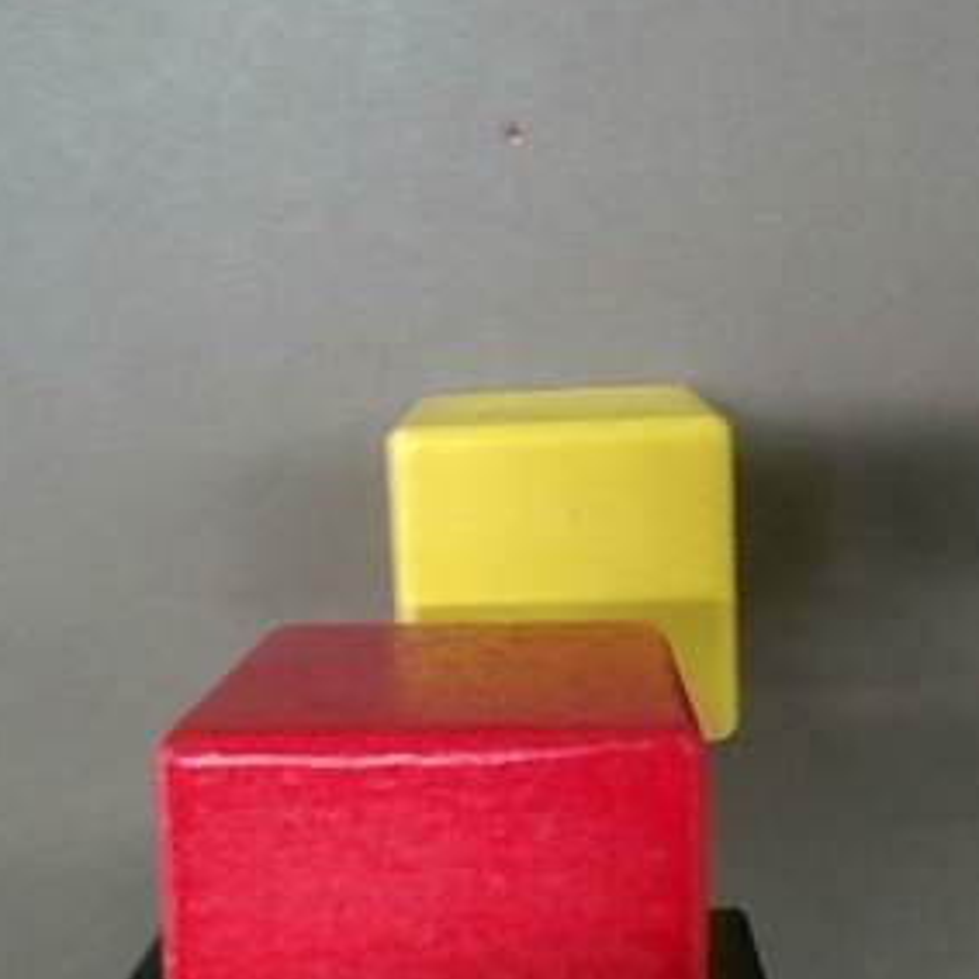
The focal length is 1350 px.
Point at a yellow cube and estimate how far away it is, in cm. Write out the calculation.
Location: (544, 503)
Endpoints: (396, 563), (735, 563)
Span in the image = 735 − 396 = 339 px
True span ≈ 4.9 cm
Distance = focal length × true span ÷ span in the image = 1350 × 4.9 ÷ 339 = 19.5 cm
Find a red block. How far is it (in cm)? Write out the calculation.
Location: (430, 831)
Endpoints: (165, 929), (705, 923)
Span in the image = √((705 − 165)² + (929 − 923)²) = 540 px
True span ≈ 4.9 cm
Distance = focal length × true span ÷ span in the image = 1350 × 4.9 ÷ 540 = 12.3 cm
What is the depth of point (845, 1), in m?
0.227
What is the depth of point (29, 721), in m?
0.250
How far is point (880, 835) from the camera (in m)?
0.253
